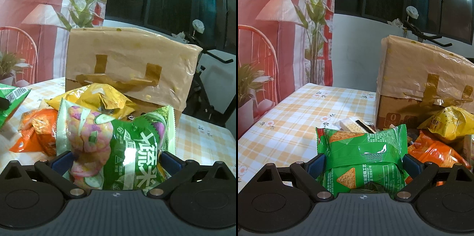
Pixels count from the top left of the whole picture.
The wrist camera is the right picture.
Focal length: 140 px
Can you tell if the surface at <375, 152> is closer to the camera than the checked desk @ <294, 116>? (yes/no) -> yes
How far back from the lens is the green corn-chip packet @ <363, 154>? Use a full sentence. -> The z-distance from the camera to the green corn-chip packet @ <363, 154> is 12.2 cm.
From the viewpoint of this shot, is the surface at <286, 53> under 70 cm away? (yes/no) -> yes
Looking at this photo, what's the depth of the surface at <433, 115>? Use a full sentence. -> The range from the camera to the surface at <433, 115> is 24.1 cm.
